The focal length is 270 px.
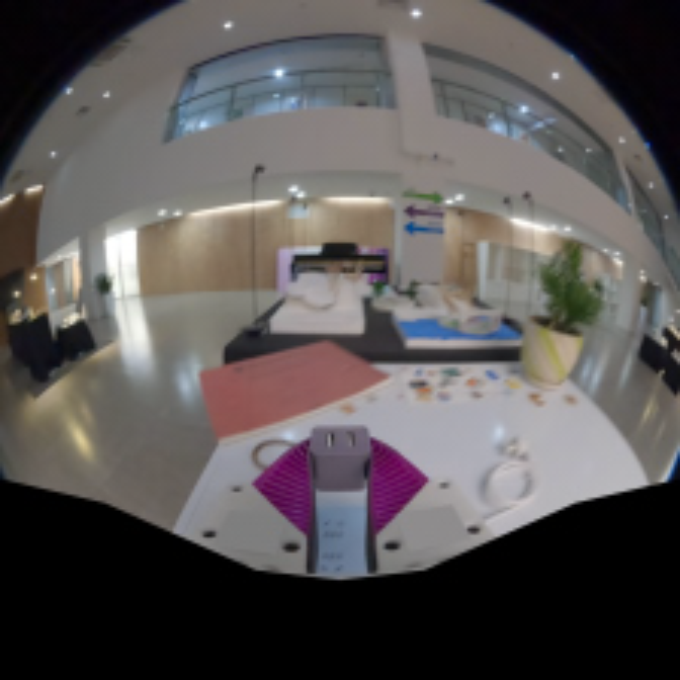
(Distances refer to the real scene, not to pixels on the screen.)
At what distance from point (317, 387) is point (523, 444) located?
41.0cm

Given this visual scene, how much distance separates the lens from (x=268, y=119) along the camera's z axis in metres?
2.683

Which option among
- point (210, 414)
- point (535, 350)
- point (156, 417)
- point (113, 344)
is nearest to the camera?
point (210, 414)

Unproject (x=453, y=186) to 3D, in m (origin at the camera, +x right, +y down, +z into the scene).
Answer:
(1.724, -2.316, 3.281)

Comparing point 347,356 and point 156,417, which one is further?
point 156,417

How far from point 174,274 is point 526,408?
7.150 meters

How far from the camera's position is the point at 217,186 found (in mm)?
3372

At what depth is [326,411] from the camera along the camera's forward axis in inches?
18.72

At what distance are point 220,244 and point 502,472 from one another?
633.0 centimetres

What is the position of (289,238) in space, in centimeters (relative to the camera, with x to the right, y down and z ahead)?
(-108.2, -215.5, 534.1)

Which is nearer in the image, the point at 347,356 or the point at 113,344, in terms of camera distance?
the point at 347,356

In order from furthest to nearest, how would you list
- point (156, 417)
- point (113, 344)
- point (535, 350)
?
point (113, 344) > point (156, 417) > point (535, 350)

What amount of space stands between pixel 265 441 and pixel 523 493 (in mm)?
403

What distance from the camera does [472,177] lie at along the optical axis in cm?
283.3

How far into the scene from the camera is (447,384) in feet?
1.829

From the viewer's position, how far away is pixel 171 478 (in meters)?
1.065

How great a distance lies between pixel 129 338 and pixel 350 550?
4.276m

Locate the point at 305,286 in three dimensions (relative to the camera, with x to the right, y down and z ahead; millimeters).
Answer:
(-138, -204, 1021)

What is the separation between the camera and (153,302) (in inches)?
209.72

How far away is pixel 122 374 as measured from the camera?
2053 mm

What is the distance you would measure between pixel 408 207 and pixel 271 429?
348.4cm

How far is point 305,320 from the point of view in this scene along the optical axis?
0.954 metres

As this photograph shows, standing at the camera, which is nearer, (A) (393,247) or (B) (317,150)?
(B) (317,150)
